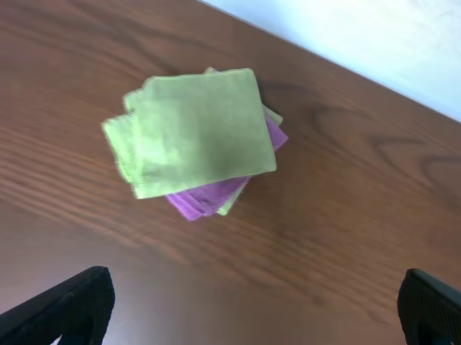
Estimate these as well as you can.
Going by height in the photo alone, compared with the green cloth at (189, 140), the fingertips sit lower.
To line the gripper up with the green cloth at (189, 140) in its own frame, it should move 0.063 m left and 0.036 m down.
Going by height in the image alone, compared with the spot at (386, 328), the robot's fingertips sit higher.
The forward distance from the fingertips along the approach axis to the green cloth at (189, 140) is 0.226 m.
